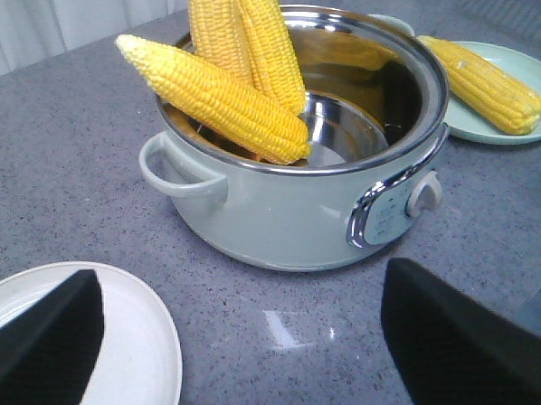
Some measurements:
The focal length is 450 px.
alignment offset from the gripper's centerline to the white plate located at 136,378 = left by 7.5 centimeters and down by 18.6 centimeters
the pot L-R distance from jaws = right by 5.8 centimeters
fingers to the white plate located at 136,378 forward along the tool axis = 15.3 centimeters
